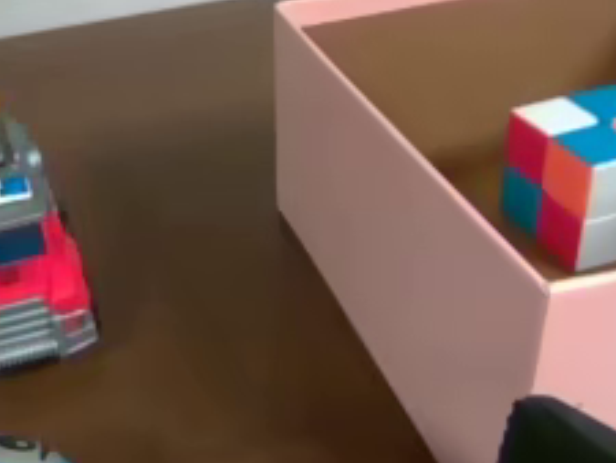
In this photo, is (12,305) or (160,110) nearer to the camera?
(12,305)

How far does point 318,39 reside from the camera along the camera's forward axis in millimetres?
375

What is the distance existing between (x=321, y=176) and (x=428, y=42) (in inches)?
3.20

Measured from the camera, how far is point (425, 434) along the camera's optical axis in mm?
322

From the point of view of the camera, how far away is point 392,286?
0.32m

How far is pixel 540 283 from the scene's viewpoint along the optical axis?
0.23m

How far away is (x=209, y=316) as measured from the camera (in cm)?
37.0

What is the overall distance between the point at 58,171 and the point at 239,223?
10.7 centimetres

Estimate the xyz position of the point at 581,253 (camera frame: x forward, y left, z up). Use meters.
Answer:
(0.386, -0.103, -0.007)

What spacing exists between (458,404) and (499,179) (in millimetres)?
176

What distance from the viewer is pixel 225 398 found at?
336mm

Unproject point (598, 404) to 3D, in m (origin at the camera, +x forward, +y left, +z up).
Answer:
(0.255, -0.071, -0.043)

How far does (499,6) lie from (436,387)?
0.18 metres

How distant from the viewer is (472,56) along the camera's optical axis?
409mm

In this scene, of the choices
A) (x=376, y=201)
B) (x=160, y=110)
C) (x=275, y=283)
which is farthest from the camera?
(x=160, y=110)

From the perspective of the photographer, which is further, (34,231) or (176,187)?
(176,187)

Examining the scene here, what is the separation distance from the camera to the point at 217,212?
1.406ft

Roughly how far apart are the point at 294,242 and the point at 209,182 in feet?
0.21

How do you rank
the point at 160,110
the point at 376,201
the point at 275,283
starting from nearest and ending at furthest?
1. the point at 376,201
2. the point at 275,283
3. the point at 160,110

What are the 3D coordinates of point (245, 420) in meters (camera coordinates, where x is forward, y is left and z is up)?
(0.328, 0.024, -0.067)

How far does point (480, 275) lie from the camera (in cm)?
25.7

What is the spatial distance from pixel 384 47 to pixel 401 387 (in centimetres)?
14.2

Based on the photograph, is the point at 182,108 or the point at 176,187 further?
the point at 182,108
